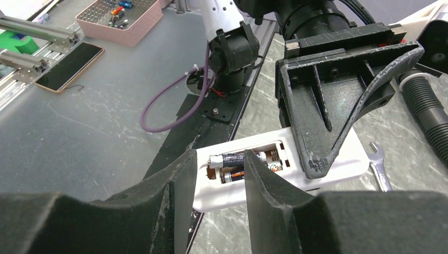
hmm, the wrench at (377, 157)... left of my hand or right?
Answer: Right
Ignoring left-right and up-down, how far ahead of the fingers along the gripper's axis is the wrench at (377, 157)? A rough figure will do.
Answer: Around 15 centimeters
